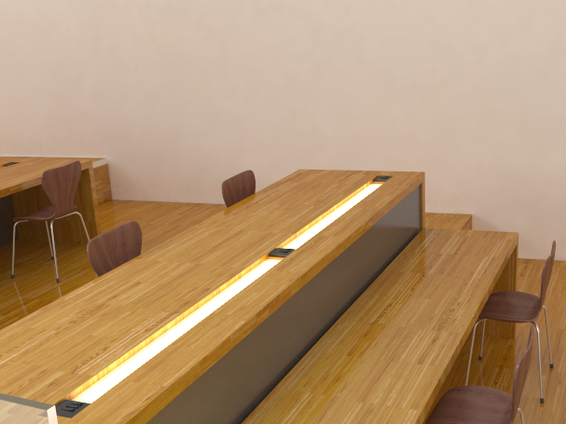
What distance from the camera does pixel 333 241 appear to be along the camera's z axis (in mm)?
3429

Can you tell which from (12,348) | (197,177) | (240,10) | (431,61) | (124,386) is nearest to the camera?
(124,386)

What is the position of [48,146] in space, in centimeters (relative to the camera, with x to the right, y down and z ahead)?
(-211, -59, 746)

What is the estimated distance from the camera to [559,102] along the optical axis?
5.67 m

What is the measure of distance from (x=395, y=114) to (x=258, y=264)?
10.4ft

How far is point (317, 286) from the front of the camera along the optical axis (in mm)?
3222

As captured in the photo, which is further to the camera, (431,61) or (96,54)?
(96,54)

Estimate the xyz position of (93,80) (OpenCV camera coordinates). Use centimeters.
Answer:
(-161, -112, 709)

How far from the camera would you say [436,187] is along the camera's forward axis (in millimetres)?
6144

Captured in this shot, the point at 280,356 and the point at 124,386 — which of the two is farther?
the point at 280,356

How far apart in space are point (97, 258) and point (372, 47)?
336cm

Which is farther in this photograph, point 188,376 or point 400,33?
point 400,33

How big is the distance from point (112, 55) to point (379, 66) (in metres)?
2.30

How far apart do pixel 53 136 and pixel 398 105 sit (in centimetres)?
317

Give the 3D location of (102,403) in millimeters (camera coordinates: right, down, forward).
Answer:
(-468, 494, 2104)

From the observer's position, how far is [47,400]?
2136 mm

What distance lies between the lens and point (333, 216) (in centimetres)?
392

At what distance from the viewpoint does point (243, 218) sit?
3.90m

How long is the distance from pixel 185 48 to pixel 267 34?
729 mm

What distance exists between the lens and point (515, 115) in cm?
581

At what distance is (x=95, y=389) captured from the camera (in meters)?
2.23

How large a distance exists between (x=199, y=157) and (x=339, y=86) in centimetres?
137

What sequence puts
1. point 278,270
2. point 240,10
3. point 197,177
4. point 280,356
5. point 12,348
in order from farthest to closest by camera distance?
point 197,177
point 240,10
point 278,270
point 280,356
point 12,348
